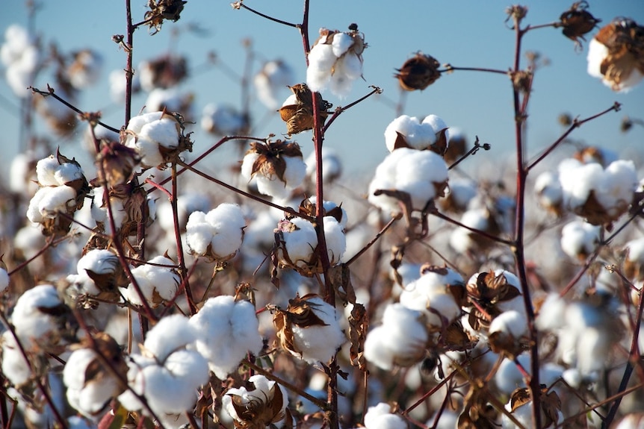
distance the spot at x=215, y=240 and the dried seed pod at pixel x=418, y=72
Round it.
Approx. 25 centimetres.
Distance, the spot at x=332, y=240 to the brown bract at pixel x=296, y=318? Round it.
Approx. 10 centimetres.
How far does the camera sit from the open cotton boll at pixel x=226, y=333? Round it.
Approx. 89 centimetres.
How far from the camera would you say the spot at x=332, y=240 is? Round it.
Approx. 102 centimetres.
